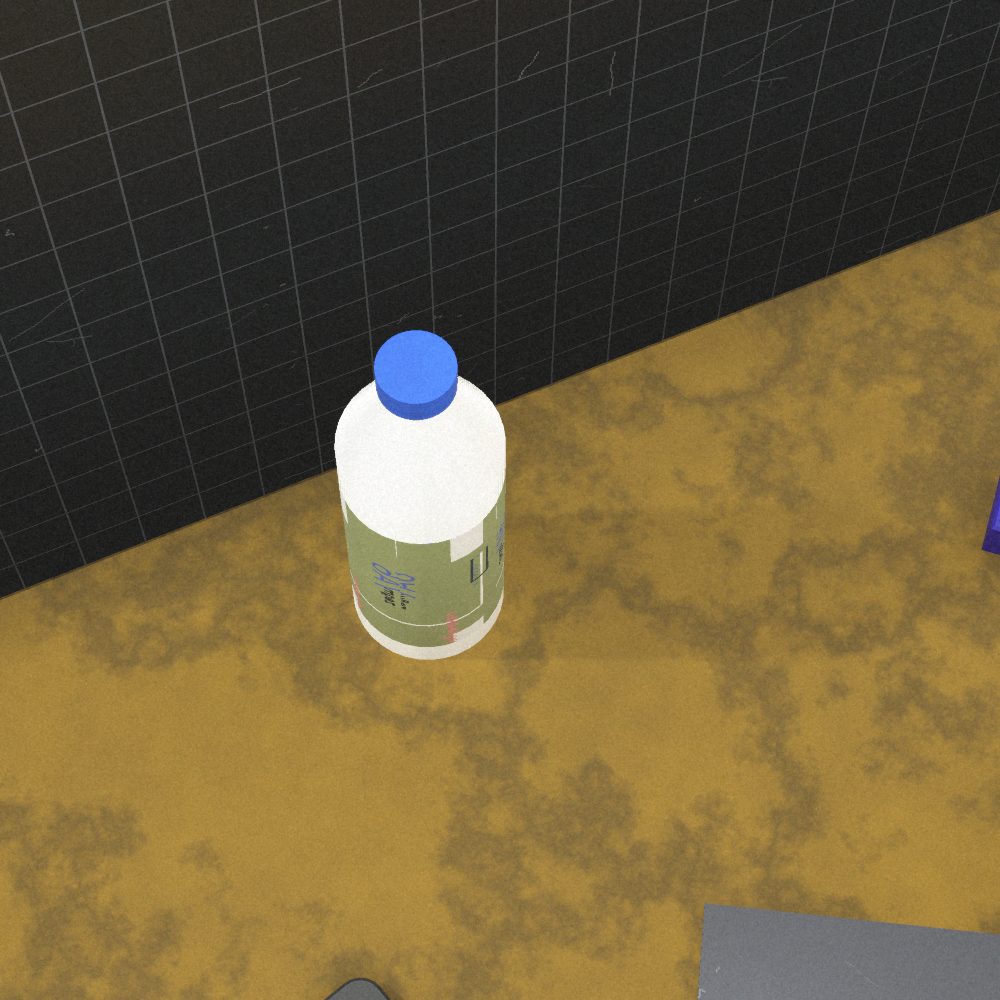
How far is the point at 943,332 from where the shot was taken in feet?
3.680

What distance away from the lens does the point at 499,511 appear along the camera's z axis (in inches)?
37.96

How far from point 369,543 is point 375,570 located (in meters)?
0.024

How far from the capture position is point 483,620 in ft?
3.412

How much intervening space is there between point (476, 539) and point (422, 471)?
2.34 inches

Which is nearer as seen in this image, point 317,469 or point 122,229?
point 122,229

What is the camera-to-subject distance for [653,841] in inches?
40.12

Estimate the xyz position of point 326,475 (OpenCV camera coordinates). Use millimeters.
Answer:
(-77, -11, 1090)

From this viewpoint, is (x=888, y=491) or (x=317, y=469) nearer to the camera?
(x=888, y=491)

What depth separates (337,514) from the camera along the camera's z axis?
1.082 m

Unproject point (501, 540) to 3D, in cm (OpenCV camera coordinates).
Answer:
(0.1, 1.6, 99.5)

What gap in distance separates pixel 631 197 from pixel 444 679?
0.307 meters

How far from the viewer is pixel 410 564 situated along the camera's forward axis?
96.0 centimetres

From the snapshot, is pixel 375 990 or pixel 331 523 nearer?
pixel 375 990

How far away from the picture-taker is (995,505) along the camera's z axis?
1065mm

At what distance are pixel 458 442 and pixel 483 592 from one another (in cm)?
12.1

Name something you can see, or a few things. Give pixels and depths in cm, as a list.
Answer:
- bottle [423, 501]: 91.7 cm

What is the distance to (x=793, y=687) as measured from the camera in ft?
3.439
